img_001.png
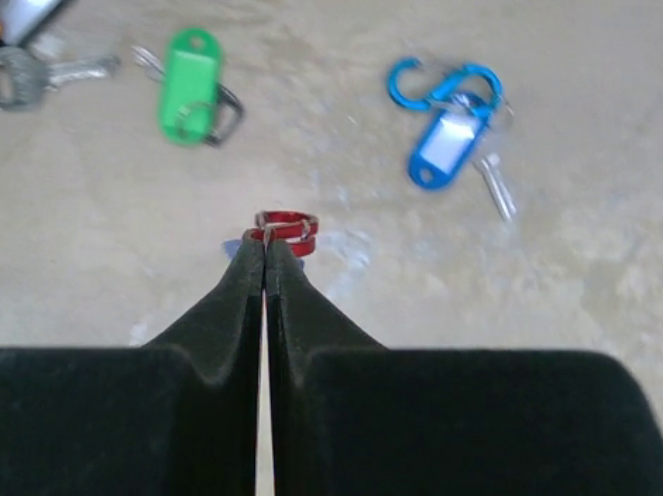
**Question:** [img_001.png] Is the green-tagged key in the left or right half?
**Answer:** Left.

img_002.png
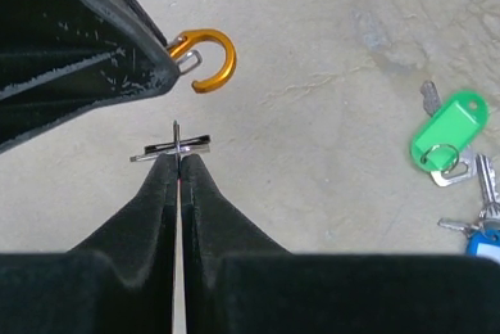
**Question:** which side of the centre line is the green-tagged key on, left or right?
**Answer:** Right.

